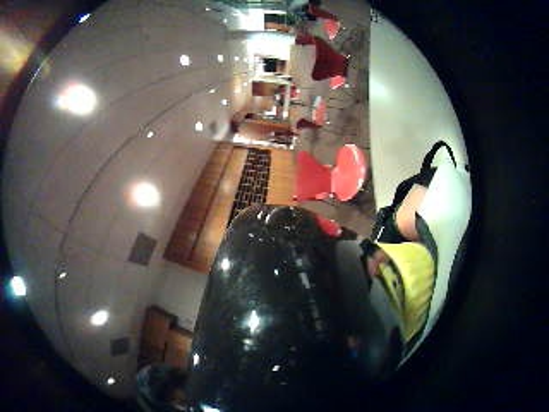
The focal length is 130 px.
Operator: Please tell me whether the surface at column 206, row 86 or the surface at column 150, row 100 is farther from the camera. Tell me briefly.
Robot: The farther one is the surface at column 206, row 86.
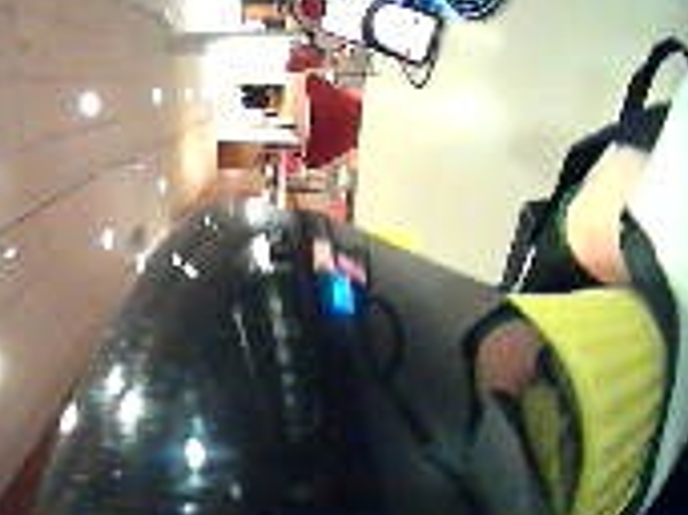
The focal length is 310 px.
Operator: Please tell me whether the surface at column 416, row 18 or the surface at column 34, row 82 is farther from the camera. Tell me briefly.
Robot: The farther one is the surface at column 34, row 82.
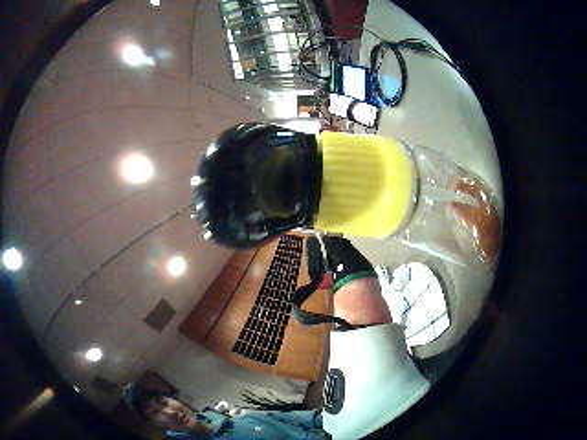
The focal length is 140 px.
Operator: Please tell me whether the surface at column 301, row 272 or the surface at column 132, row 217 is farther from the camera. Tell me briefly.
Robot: The farther one is the surface at column 301, row 272.
